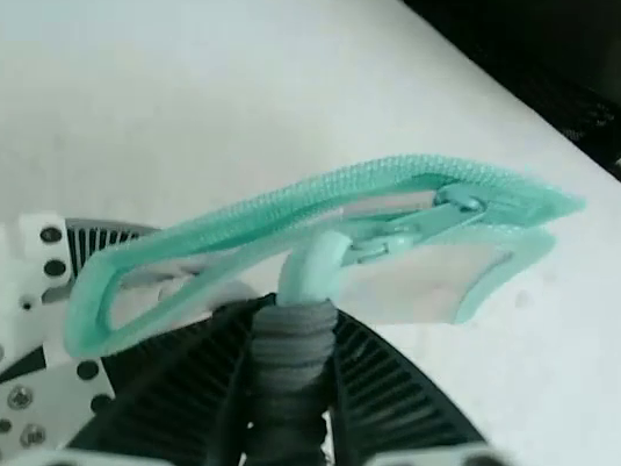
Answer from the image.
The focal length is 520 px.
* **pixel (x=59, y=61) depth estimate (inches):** 14.4
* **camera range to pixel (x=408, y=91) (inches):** 17.1
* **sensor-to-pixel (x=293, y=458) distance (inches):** 4.3
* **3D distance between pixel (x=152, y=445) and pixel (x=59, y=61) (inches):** 13.9
